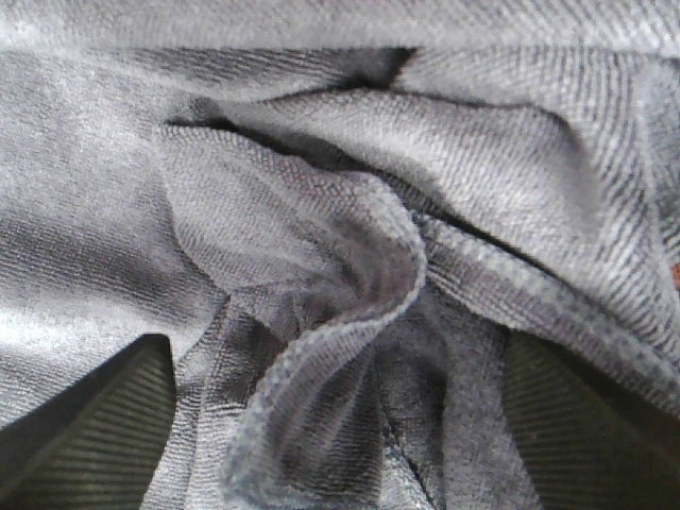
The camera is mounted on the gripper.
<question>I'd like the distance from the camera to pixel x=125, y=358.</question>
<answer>That's 10.1 centimetres.</answer>
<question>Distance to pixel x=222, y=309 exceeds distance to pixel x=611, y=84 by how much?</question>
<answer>Roughly 8.4 centimetres farther from the camera.</answer>
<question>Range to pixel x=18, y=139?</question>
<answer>The camera is 15.8 centimetres from pixel x=18, y=139.</answer>
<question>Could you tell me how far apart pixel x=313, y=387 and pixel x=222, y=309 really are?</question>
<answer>approx 5.4 centimetres</answer>
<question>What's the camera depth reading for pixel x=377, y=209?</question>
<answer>12.1 centimetres or so.</answer>
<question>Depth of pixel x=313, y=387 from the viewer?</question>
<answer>Somewhere near 13.2 centimetres.</answer>
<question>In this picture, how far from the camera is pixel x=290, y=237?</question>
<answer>Estimated at 15.4 centimetres.</answer>
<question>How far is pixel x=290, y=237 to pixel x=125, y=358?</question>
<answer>Roughly 6.3 centimetres in a straight line.</answer>
